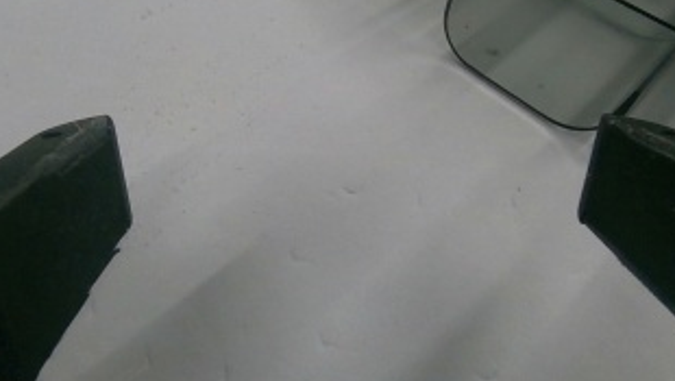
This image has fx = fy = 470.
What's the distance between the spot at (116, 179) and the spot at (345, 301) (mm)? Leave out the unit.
63
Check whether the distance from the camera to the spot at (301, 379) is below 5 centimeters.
no
